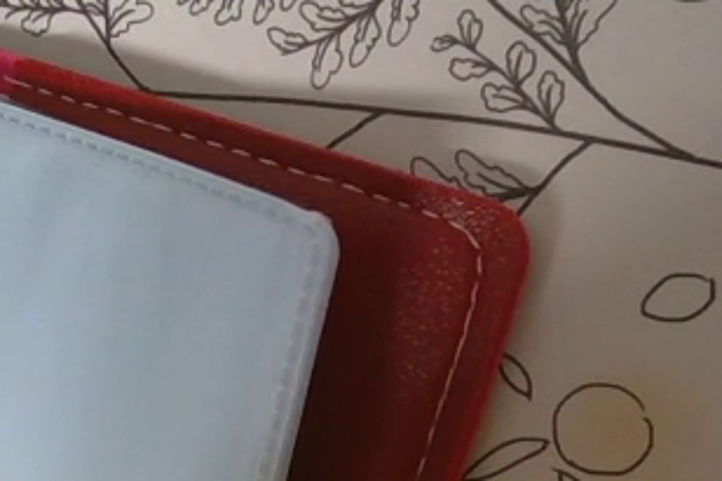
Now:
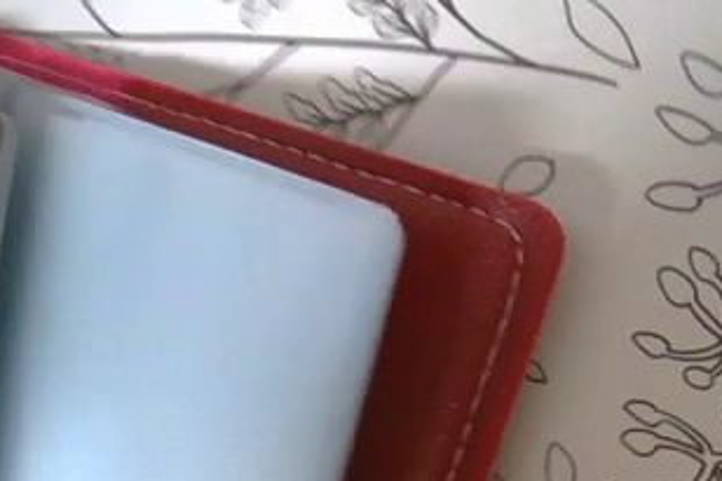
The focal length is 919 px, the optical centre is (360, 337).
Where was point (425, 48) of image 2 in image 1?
[547, 128]
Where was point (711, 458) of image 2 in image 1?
out of view
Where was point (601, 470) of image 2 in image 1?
out of view
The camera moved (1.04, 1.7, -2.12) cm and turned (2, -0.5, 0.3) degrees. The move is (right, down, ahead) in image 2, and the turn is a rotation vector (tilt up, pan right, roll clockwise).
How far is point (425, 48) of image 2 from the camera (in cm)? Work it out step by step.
In image 1: (547, 128)
Lens distortion: small
Corrected for the turn = (547, 128) rotated by (-2, 0.5, -0.3) degrees = (553, 160)
Disparity in x = 553 - 425 = 128 px
Pixels from centre = 553 - 360 = 193 px
Depth = (focal length * move right - pixels from centre * move ahead) / disparity = (919 * 1.04 - 193 * (-2.12)) / 128 = (955.76 - (-409.16)) / 128 = 1364.92 / 128 = 10.7 cm
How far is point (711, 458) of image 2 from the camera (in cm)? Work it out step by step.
In image 1: out of view, so can't triangulate
Depth ≈ 9.7 cm
